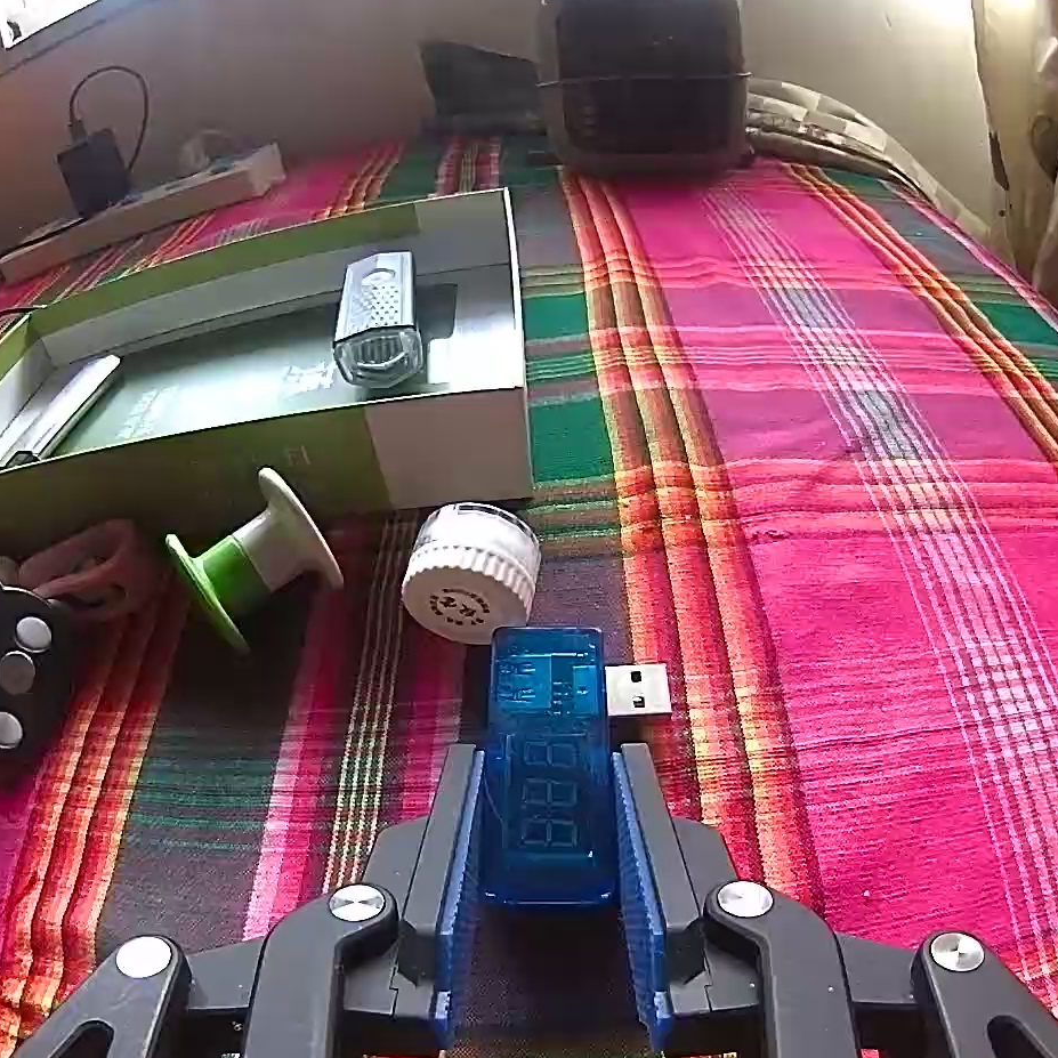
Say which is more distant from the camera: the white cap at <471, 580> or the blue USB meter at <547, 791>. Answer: It would be the white cap.
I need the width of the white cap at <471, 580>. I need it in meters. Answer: I'd estimate 0.026 m.
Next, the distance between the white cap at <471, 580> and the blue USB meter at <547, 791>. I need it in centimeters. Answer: Looks like 4.5 cm.
